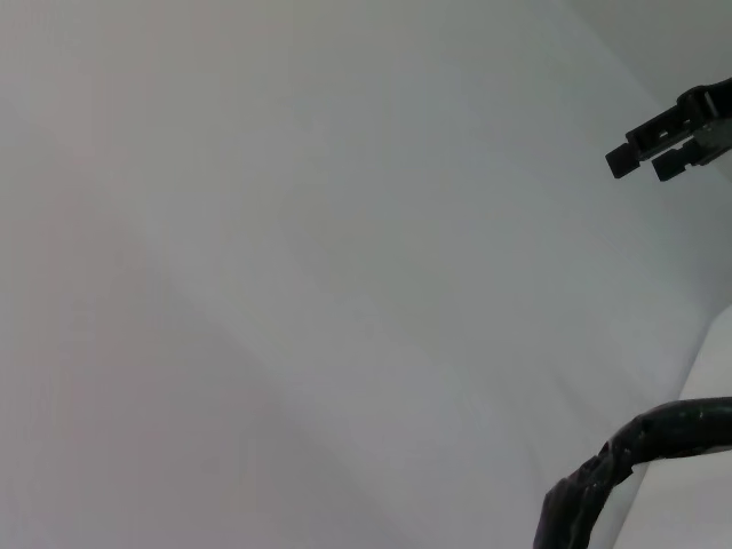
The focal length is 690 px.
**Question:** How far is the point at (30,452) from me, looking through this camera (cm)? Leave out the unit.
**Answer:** 35.1

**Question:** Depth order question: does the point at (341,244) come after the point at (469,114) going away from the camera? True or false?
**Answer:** false

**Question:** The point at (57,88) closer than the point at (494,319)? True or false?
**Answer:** true

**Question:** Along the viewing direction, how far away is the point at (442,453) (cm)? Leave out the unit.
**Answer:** 46.6

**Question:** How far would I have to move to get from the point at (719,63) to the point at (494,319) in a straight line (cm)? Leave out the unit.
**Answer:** 35.9

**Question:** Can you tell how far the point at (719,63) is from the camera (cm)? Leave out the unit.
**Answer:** 66.7

